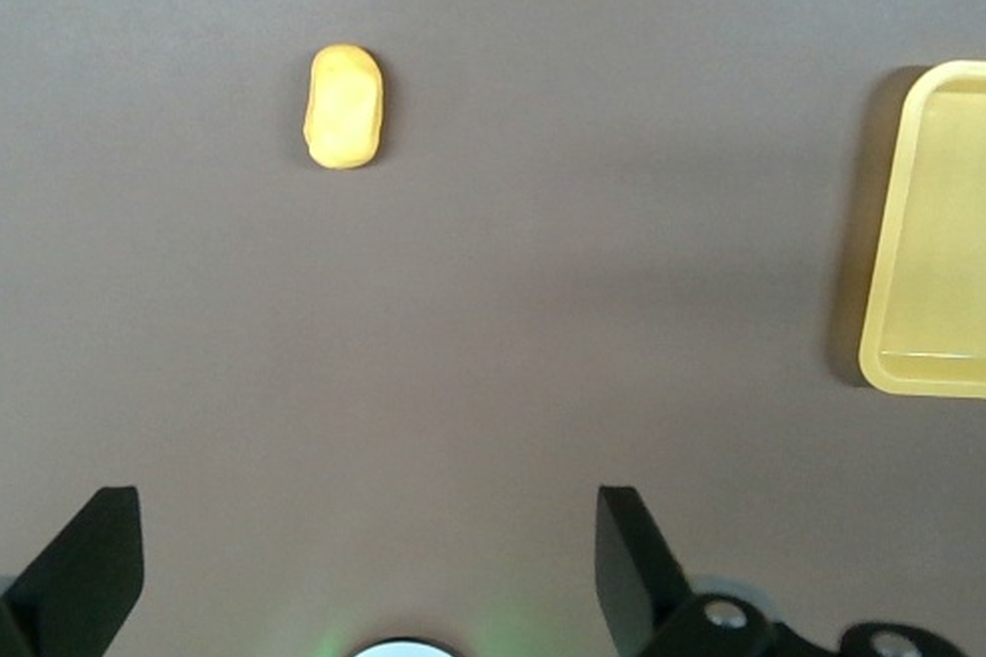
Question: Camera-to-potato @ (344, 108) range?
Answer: approx. 0.563m

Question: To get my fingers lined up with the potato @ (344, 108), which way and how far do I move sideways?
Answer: left: 0.045m

